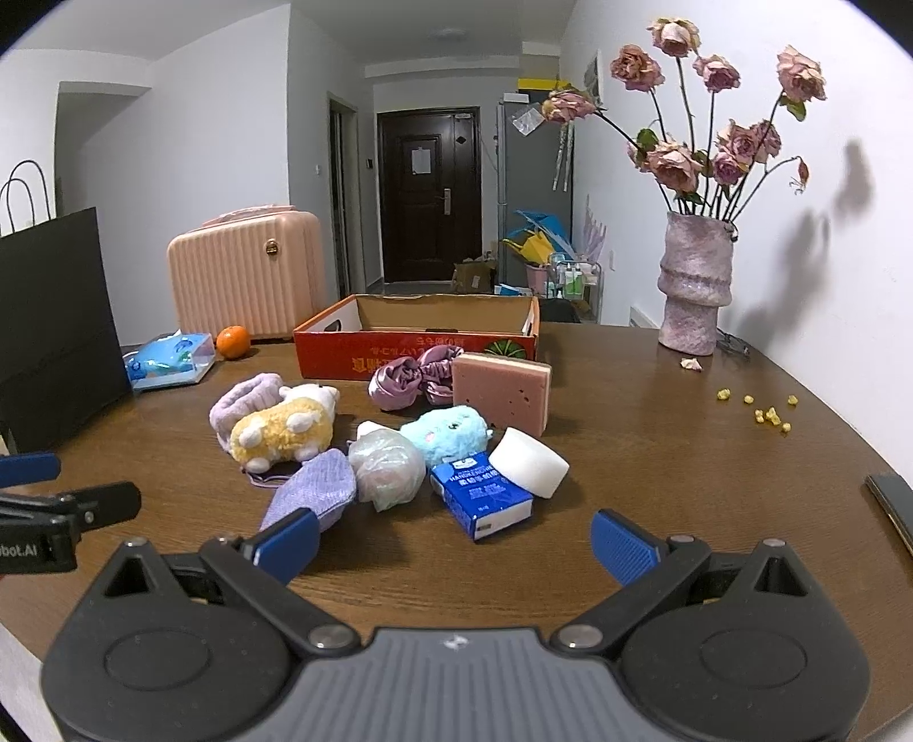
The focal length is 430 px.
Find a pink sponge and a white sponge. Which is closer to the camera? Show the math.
Pink sponge: at (503, 391), depth ≈ 43.1 cm
White sponge: at (528, 463), depth ≈ 32.2 cm
Compare the depths: 32.2 < 43.1
Answer: white sponge
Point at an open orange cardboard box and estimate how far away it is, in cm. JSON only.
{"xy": [417, 343], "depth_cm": 52.9}
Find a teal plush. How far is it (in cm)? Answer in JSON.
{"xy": [448, 431], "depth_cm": 37.6}
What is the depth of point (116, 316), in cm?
299.3
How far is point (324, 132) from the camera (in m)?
2.90
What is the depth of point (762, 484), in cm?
34.2
